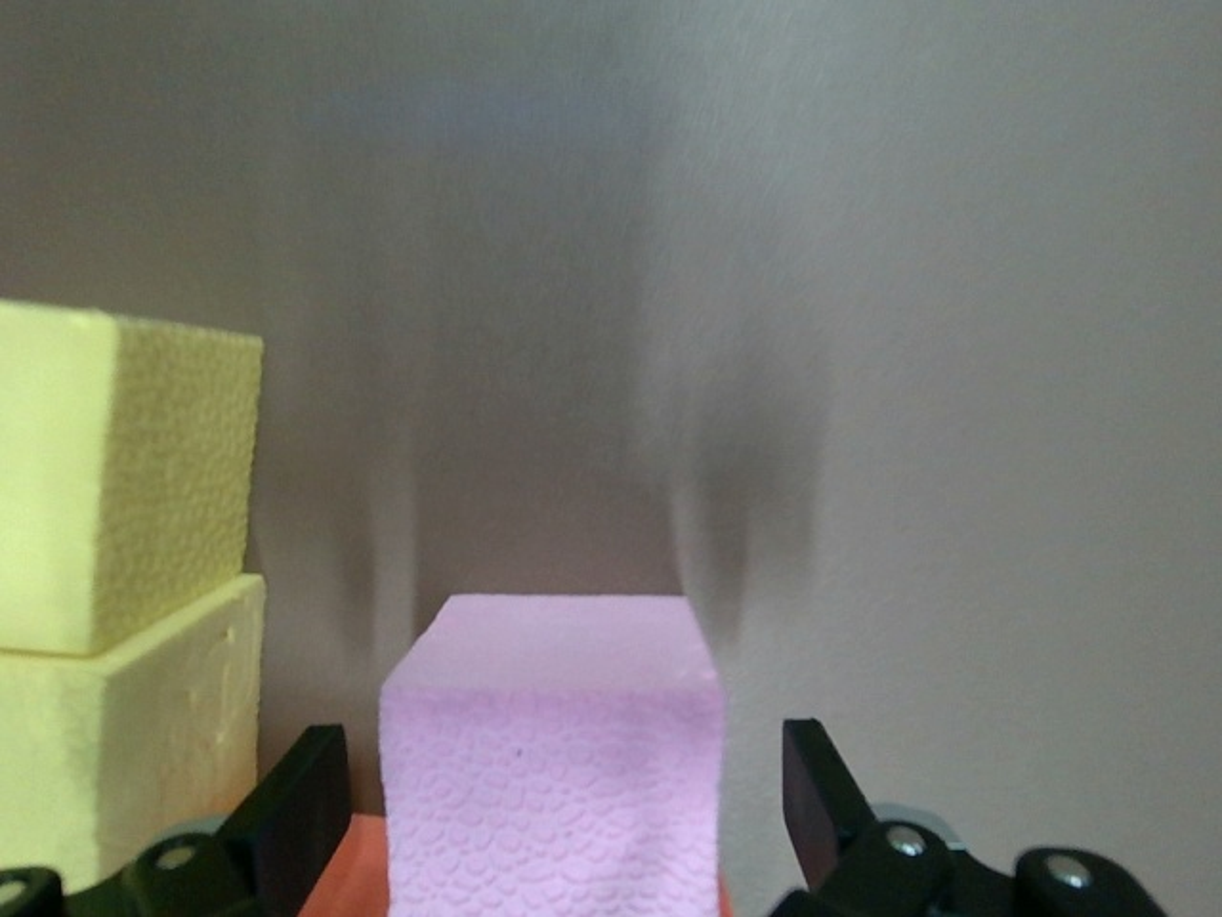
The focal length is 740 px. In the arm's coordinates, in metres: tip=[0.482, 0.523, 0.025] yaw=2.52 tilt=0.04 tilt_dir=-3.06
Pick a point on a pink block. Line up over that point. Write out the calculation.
Pink block: at (554, 767)
Spot straight below the gripper: (566, 730)
Error right in the image ≈ -0.001 m
Error up in the image ≈ 0.009 m, after correcting for the viewing angle (in raw pixels, the point is below the landing spot)
Image right, in the arm's axes = (cos(yaw), sin(yaw)) = (cos(2.52), sin(2.52)) = (-0.813, 0.582)
Image up, in the arm's axes = (-sin(yaw), cos(yaw)) = (-0.582, -0.813)
Move = error right × image right + error up × image up = -0.001 × (-0.813, 0.582) + 0.009 × (-0.582, -0.813) = (-0.004, -0.008) m
Target = tip + move = (0.482, 0.523) + (-0.004, -0.008) = (0.478, 0.515) m
Distance to move = √((-0.004)² + (-0.008)²) = 0.009 m
Lined up to begin with (within 0.02 m)? 0.009 < 0.02, so yes
